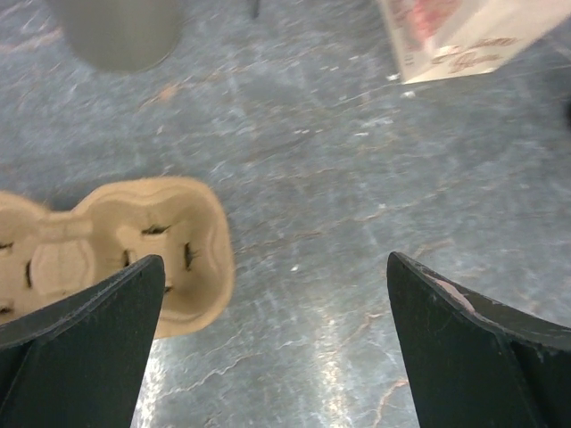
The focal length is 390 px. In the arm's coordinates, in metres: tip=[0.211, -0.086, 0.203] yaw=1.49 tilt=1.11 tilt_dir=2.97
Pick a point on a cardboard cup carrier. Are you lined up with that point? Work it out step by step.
Cardboard cup carrier: at (46, 251)
Where the gripper would land if it went straight down: (235, 283)
Error right in the picture ≈ -0.124 m
Error up in the picture ≈ 0.016 m
Picture right, in the arm's axes = (cos(yaw), sin(yaw)) = (cos(1.49), sin(1.49)) = (0.081, 0.997)
Picture up, in the arm's axes = (-sin(yaw), cos(yaw)) = (-0.997, 0.081)
Move = error right × picture right + error up × picture up = -0.124 × (0.081, 0.997) + 0.016 × (-0.997, 0.081) = (-0.026, -0.122) m
Target = tip + move = (0.211, -0.086) + (-0.026, -0.122) = (0.185, -0.208) m
Distance to move = √((-0.026)² + (-0.122)²) = 0.125 m
Lined up (within 0.02 m)? 0.125 ≥ 0.02, so no
